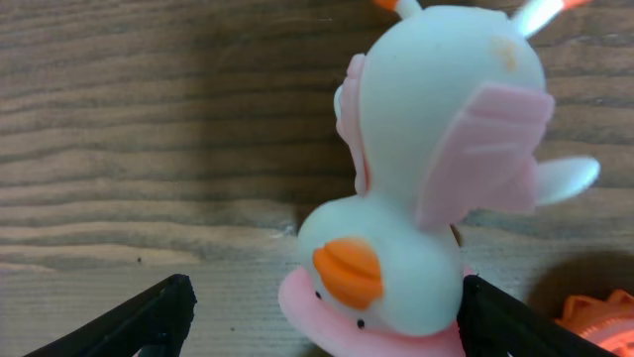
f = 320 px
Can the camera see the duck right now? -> yes
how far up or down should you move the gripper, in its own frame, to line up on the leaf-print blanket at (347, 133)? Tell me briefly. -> I can't spot any leaf-print blanket.
